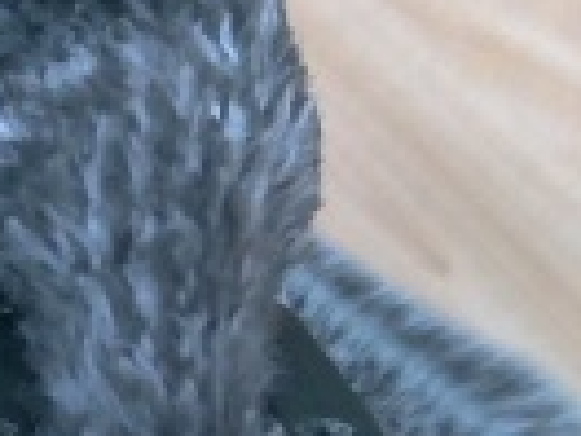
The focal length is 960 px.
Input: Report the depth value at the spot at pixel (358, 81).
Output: Its depth is about 28.6 centimeters.
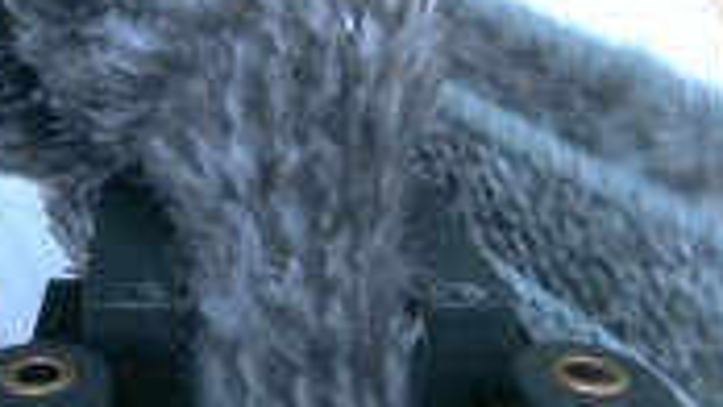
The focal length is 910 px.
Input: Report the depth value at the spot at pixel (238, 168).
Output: Its depth is about 7.5 centimeters.
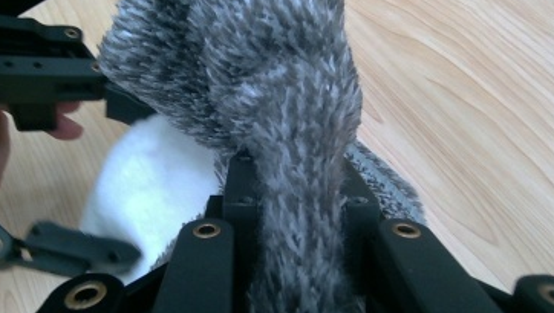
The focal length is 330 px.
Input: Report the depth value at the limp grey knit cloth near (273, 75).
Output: Its depth is about 8.3 centimeters.
